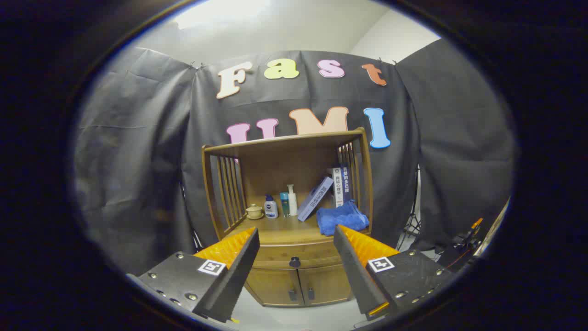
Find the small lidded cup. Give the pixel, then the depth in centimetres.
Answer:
(x=254, y=211), 68 cm
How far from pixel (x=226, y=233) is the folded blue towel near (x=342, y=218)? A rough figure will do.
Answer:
approx. 44 cm
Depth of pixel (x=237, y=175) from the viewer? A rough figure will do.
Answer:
approx. 76 cm
